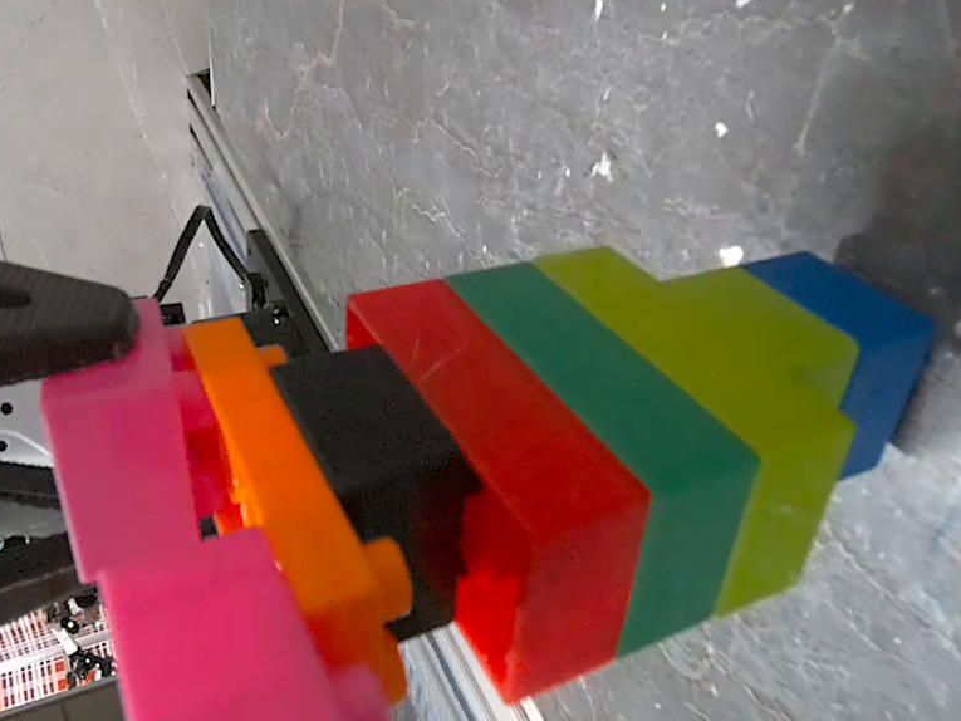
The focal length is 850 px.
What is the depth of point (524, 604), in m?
0.12
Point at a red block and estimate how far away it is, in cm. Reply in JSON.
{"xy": [560, 506], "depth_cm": 12.1}
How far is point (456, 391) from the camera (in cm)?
14.3
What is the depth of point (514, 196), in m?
0.29
